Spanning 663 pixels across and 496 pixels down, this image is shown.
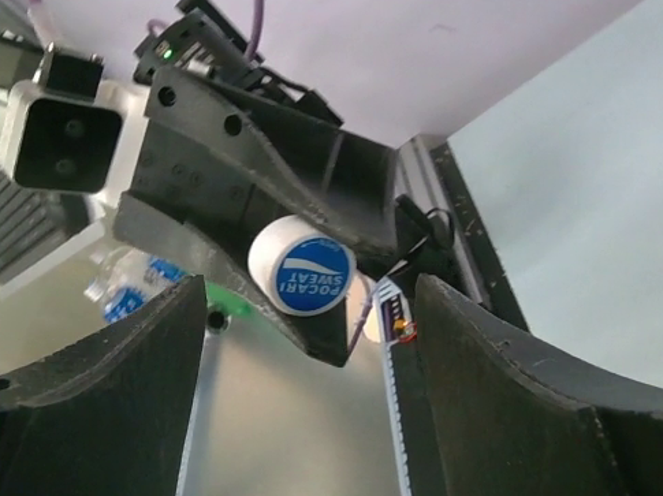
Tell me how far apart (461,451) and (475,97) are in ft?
2.547

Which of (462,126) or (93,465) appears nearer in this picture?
(93,465)

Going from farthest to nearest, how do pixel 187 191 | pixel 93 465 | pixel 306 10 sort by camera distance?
pixel 306 10 > pixel 187 191 > pixel 93 465

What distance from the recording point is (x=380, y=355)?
61.9cm

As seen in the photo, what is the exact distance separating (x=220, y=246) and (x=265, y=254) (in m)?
0.047

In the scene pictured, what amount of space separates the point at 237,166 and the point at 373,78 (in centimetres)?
64.4

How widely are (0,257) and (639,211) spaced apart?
3.049 feet

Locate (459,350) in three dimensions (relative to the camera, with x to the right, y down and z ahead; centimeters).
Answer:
(2.4, 1.9, 10.2)

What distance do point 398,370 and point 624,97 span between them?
0.393 meters

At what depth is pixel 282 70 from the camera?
773mm

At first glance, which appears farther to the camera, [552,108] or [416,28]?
[416,28]

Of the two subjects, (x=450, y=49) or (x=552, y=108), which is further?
(x=450, y=49)

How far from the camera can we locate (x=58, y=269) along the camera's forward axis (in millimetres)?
866

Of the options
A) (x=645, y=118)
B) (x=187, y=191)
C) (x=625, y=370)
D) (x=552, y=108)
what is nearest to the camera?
(x=187, y=191)

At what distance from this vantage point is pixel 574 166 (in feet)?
1.917

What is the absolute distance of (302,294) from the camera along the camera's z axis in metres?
0.161

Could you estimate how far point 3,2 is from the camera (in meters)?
0.651

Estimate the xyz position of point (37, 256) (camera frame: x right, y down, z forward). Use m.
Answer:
(-0.453, 0.013, 0.804)

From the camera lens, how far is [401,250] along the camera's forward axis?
54.0 centimetres

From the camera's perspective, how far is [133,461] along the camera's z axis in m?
0.087

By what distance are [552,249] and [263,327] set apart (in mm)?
451

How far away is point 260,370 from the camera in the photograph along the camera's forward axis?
2.504ft

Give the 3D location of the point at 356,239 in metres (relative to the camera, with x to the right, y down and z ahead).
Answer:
(0.007, -0.002, 0.149)
